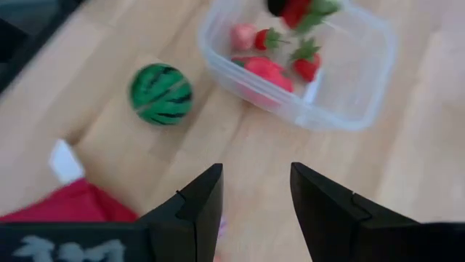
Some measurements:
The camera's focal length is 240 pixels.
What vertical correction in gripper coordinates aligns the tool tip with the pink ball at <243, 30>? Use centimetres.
7.0 centimetres up
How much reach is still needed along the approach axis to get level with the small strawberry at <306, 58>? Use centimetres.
about 18.4 centimetres
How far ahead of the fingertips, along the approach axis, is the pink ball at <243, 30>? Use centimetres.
about 19.2 centimetres
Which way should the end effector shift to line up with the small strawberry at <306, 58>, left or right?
right
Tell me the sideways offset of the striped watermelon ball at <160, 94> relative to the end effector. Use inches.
3.0 inches to the left
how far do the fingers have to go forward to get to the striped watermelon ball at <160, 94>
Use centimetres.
about 11.1 centimetres
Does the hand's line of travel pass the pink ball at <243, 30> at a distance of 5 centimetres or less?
no
